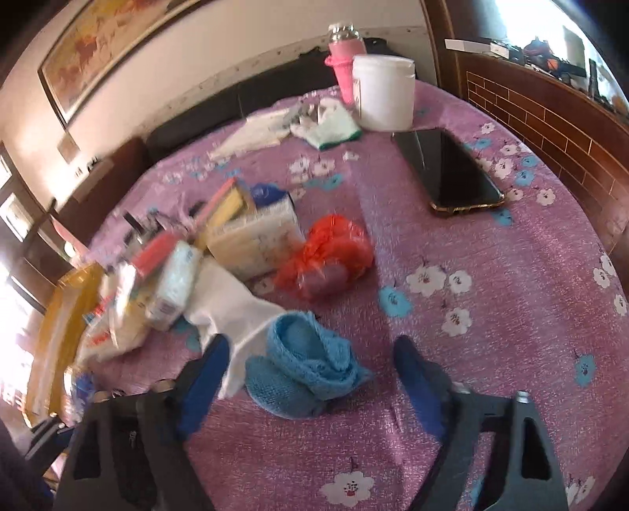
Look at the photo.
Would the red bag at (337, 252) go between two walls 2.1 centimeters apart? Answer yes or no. no
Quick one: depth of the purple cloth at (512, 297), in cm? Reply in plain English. The distance from the camera to the purple cloth at (512, 297) is 11.8 centimeters.
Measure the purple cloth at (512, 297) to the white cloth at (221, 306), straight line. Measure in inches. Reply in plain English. Taking depth into account, the purple cloth at (512, 297) and the white cloth at (221, 306) are 7.5 inches apart.
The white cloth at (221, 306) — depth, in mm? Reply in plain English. The distance from the camera to the white cloth at (221, 306) is 145 millimeters.
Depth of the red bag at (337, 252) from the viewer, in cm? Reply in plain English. Measured from the camera, the red bag at (337, 252) is 14.6 centimeters away.
